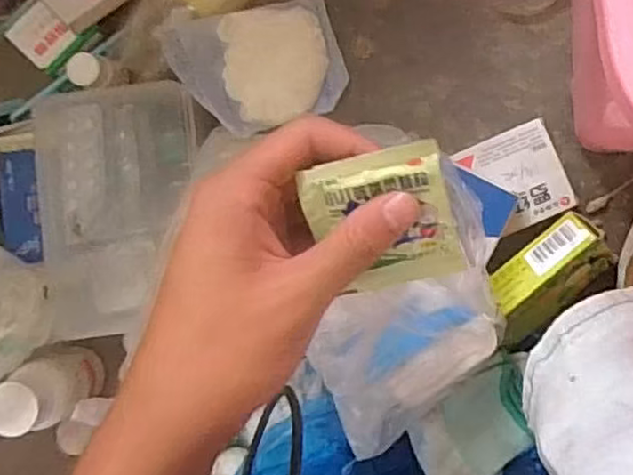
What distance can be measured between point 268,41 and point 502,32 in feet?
0.597

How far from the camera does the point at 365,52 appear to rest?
0.503m

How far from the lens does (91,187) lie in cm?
49.5

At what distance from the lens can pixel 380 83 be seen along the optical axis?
50.3 cm

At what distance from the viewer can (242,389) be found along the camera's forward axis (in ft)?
0.795

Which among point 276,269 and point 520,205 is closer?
point 276,269

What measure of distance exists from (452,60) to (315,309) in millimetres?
316

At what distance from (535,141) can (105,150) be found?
0.313 meters

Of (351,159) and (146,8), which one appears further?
(146,8)

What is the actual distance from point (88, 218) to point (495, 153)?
0.293 meters

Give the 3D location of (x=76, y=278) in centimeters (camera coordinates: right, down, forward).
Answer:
(-17.0, 2.7, 51.1)

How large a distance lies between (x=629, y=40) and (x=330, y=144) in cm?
12.1

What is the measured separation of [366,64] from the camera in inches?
19.82

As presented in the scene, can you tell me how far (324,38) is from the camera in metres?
0.502

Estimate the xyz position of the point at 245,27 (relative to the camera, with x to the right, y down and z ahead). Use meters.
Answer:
(-0.053, -0.160, 0.495)

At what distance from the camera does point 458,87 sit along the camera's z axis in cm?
49.6

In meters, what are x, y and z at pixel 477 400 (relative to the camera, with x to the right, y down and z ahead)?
(0.115, 0.114, 0.471)

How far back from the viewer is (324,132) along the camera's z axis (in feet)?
0.861

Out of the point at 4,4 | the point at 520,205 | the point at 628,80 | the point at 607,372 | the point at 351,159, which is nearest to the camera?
the point at 628,80

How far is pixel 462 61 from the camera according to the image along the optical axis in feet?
1.625

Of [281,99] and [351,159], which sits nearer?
[351,159]

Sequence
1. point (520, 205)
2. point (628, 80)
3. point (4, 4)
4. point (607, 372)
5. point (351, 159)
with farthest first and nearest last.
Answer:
1. point (4, 4)
2. point (520, 205)
3. point (607, 372)
4. point (351, 159)
5. point (628, 80)

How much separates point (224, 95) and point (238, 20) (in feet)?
0.198
